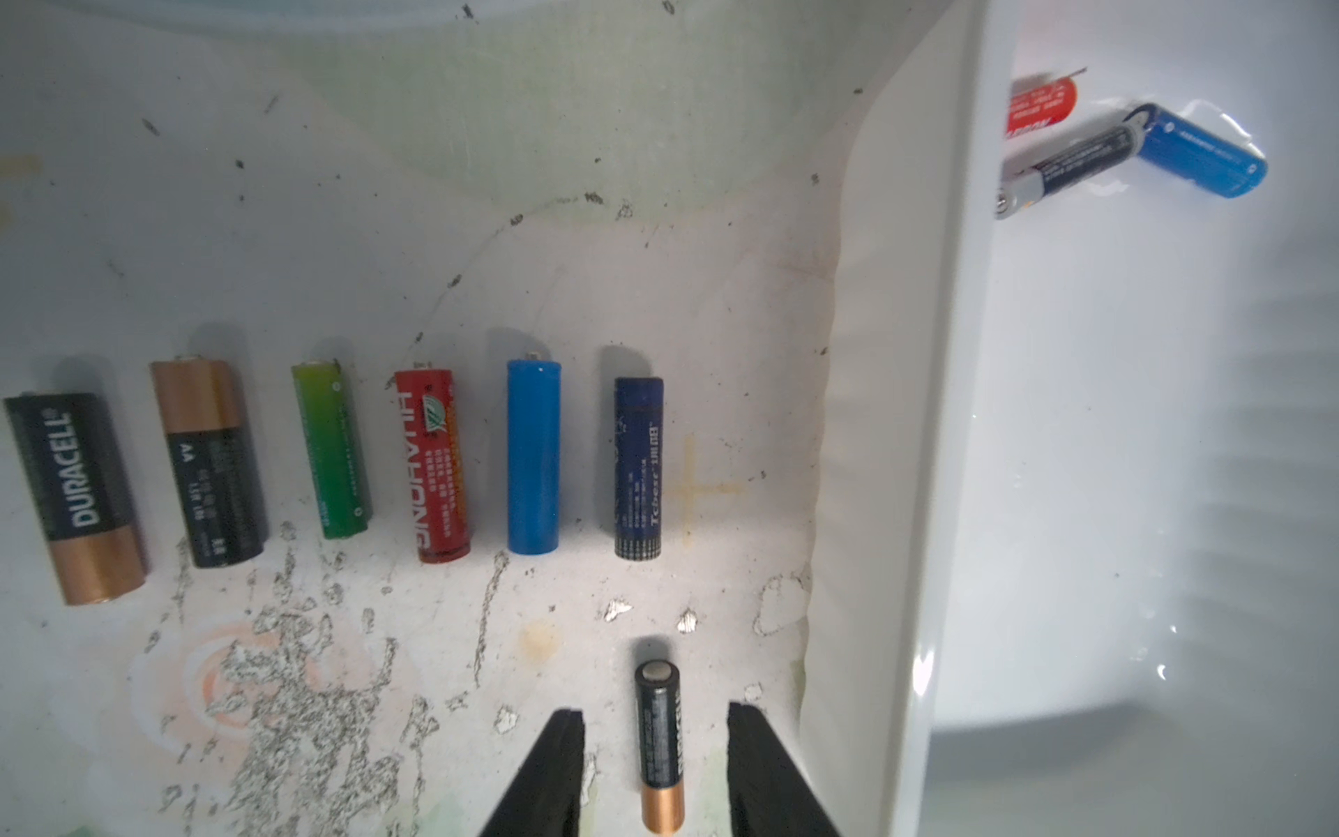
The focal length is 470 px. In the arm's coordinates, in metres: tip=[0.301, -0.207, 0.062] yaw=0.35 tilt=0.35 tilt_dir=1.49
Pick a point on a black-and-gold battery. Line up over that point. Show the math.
Black-and-gold battery: at (657, 675)
Where the gripper would land: (632, 592)
Error right in the image ≈ 0.006 m
Error up in the image ≈ -0.020 m
Image right, in the arm's axes = (cos(yaw), sin(yaw)) = (cos(0.35), sin(0.35)) = (0.939, 0.343)
Image up, in the arm's axes = (-sin(yaw), cos(yaw)) = (-0.343, 0.939)
Move = error right · image right + error up · image up = 0.006 · (0.939, 0.343) + (-0.020) · (-0.343, 0.939) = (0.012, -0.017) m
Goal = tip + move = (0.301, -0.207) + (0.012, -0.017) = (0.313, -0.224) m
Length of the move = √(0.012² + (-0.017)²) = 0.021 m
Lined up already (within 0.02 m)? 0.021 ≥ 0.02, so no
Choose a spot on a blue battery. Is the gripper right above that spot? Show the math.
Blue battery: at (639, 393)
Where the gripper would land: (632, 592)
Error right in the image ≈ 0.001 m
Error up in the image ≈ 0.058 m
Image right, in the arm's axes = (cos(yaw), sin(yaw)) = (cos(0.35), sin(0.35)) = (0.939, 0.343)
Image up, in the arm's axes = (-sin(yaw), cos(yaw)) = (-0.343, 0.939)
Move = error right · image right + error up · image up = 0.001 · (0.939, 0.343) + 0.058 · (-0.343, 0.939) = (-0.019, 0.055) m
Goal = tip + move = (0.301, -0.207) + (-0.019, 0.055) = (0.282, -0.152) m
Length of the move = √((-0.019)² + 0.055²) = 0.058 m
Lined up (within 0.02 m)? 0.058 ≥ 0.02, so no
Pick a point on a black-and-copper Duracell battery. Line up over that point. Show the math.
Black-and-copper Duracell battery: at (192, 381)
Where the gripper would land: (632, 592)
Error right in the image ≈ -0.105 m
Error up in the image ≈ 0.062 m
Image right, in the arm's axes = (cos(yaw), sin(yaw)) = (cos(0.35), sin(0.35)) = (0.939, 0.343)
Image up, in the arm's axes = (-sin(yaw), cos(yaw)) = (-0.343, 0.939)
Move = error right · image right + error up · image up = -0.105 · (0.939, 0.343) + 0.062 · (-0.343, 0.939) = (-0.120, 0.022) m
Goal = tip + move = (0.301, -0.207) + (-0.120, 0.022) = (0.181, -0.185) m
Length of the move = √((-0.120)² + 0.022²) = 0.122 m
Lined up already (within 0.02 m)? 0.122 ≥ 0.02, so no
